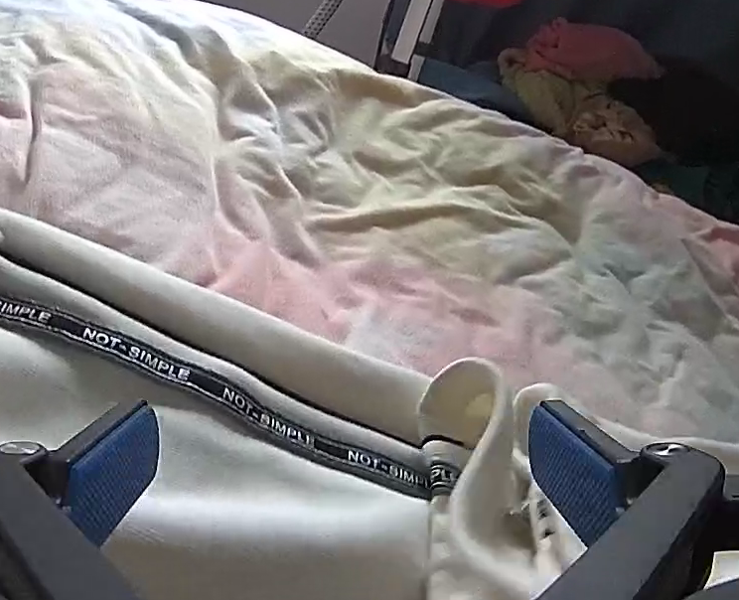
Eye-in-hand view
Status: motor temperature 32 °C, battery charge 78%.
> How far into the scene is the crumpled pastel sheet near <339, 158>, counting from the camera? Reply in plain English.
The camera is 526 mm from the crumpled pastel sheet near <339, 158>.
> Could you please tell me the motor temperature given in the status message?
32 °C
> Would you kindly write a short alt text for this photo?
A gripper with blue pads reaches toward a cream garment with a black lettered stripe on a rumpled pastel sheet.
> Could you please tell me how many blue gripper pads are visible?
Two
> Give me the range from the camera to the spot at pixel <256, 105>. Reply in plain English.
Around 519 mm.
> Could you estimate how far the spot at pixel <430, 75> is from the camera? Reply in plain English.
1394 mm from the camera.
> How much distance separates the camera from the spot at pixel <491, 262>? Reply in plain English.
That's 495 mm.
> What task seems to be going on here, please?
Handling or folding a garment
